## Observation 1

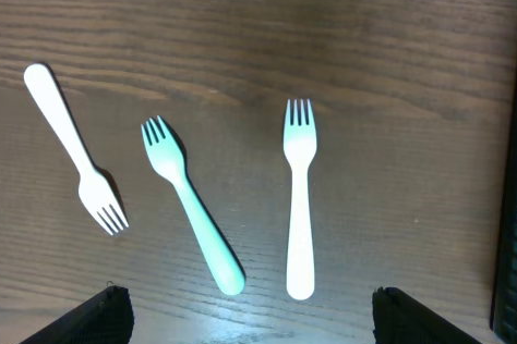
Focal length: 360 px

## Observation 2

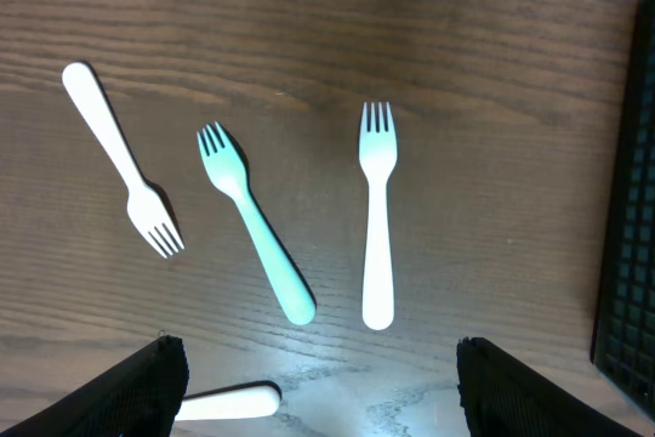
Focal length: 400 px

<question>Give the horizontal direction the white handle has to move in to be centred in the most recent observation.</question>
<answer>right</answer>
